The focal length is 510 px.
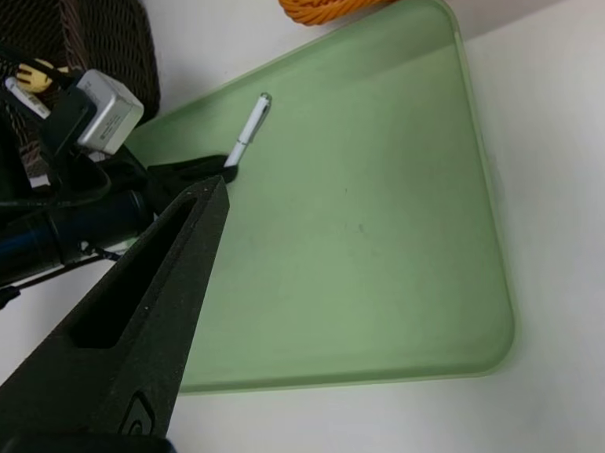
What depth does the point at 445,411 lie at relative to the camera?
346 mm

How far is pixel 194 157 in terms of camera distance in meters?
0.51

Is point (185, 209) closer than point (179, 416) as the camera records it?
Yes

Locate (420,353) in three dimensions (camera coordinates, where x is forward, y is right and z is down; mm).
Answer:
(357, 85, 91)

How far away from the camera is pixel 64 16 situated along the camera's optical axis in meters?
0.45

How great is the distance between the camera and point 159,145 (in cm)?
53.8

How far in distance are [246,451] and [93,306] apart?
16.50 inches

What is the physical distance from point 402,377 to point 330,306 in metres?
0.08

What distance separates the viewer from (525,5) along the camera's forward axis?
315 millimetres

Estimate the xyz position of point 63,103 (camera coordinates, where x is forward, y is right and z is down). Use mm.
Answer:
(368, -160, -83)

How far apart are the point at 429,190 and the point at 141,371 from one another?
30.1 cm

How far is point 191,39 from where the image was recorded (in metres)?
0.52

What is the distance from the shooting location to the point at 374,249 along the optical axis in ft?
1.25

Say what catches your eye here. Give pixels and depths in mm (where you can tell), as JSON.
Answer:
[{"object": "dark brown wicker basket", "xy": [113, 41], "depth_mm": 501}, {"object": "yellow pasta spoon", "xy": [34, 75]}]

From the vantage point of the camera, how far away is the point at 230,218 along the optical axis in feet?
1.56

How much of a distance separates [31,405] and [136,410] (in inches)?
0.57

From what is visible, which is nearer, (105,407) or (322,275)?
(105,407)

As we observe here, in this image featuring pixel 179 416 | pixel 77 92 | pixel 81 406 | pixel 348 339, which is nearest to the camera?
pixel 81 406
